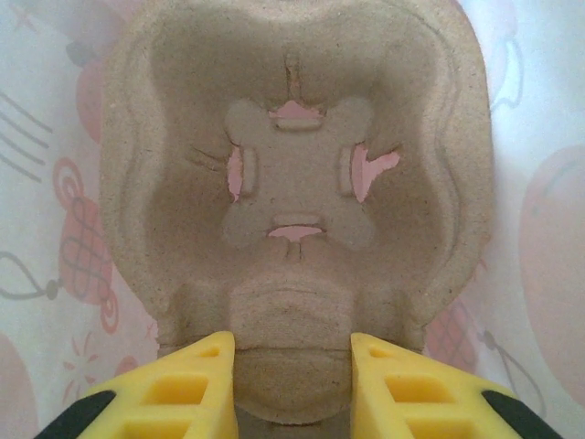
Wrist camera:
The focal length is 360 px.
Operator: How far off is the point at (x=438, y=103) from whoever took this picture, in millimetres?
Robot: about 92 millimetres
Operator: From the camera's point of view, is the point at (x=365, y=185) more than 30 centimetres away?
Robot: no
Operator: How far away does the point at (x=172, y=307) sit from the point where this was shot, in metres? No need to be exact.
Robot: about 0.10 metres
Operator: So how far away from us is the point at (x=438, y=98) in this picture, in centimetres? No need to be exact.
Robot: about 9 centimetres
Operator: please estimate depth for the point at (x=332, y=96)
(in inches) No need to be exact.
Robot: about 5 inches
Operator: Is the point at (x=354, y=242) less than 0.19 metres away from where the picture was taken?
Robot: yes
